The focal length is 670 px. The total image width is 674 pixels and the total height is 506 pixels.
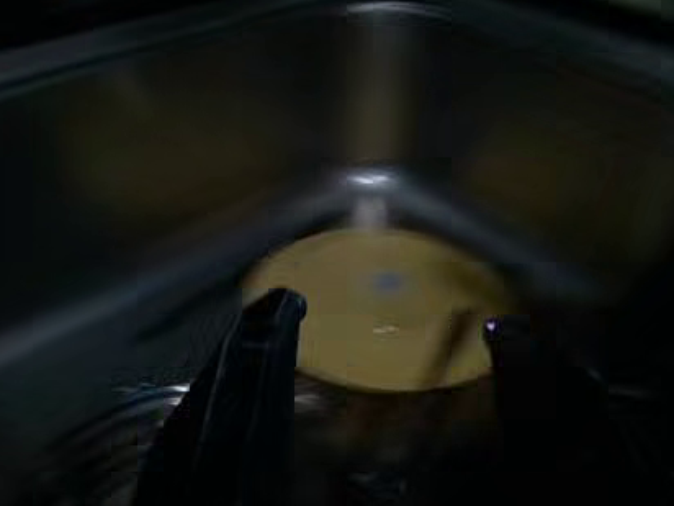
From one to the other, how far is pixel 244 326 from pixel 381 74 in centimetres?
49.4

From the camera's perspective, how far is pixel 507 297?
1.715 feet

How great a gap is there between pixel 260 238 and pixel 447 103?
194 millimetres

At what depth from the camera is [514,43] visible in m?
0.488

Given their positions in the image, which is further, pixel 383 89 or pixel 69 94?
pixel 383 89

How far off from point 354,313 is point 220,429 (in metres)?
0.415

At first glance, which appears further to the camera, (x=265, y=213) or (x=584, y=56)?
(x=265, y=213)

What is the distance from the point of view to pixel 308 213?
59.3cm

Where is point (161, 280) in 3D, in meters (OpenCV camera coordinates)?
(-0.138, 0.022, 0.526)

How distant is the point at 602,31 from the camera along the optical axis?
0.457 m

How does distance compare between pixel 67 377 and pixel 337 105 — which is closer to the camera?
pixel 67 377

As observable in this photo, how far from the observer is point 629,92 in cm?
43.8

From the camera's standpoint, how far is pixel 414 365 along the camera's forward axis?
17.76 inches

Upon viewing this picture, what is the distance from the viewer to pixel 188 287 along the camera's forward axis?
52.9 cm

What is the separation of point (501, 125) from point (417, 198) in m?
0.106

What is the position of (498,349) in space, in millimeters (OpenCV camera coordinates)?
(25, 15, 104)

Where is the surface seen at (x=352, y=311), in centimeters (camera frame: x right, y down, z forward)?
(1.2, 4.3, 49.2)

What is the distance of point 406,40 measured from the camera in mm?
544

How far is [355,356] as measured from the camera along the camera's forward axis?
0.458 m

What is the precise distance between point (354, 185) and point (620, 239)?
23.2 centimetres

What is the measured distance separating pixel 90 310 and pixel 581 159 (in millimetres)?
379
